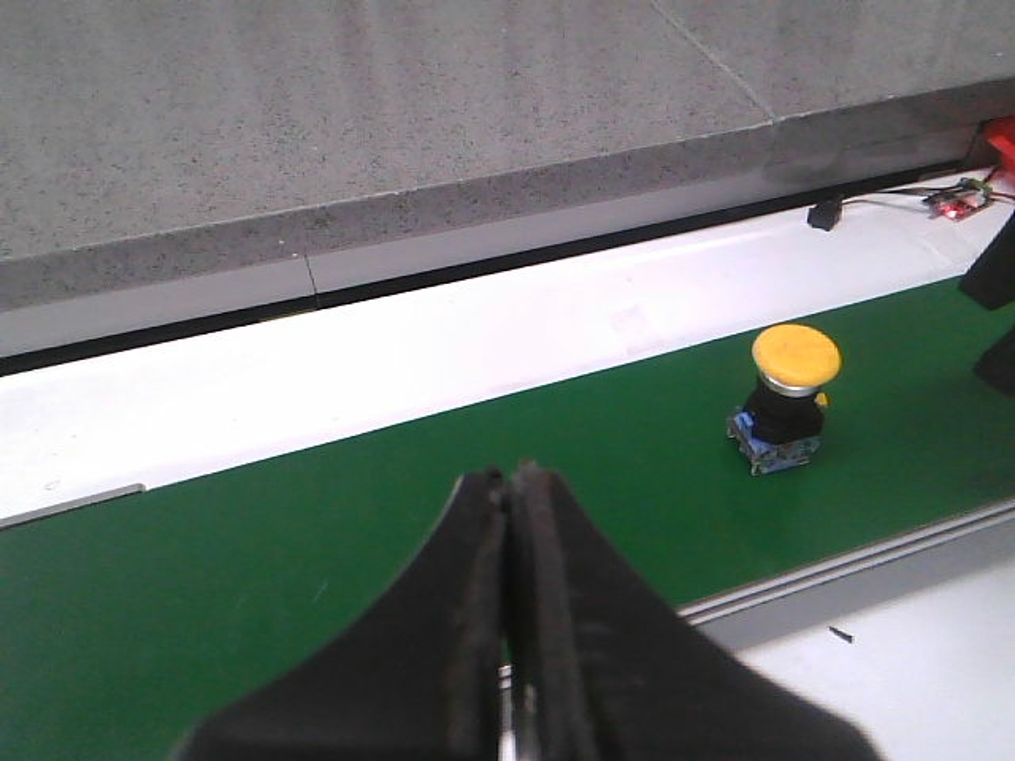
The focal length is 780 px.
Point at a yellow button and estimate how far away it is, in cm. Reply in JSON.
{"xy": [795, 355], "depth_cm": 34.8}
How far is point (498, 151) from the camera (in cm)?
58.1
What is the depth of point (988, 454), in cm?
39.5
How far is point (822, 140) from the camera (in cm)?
61.7
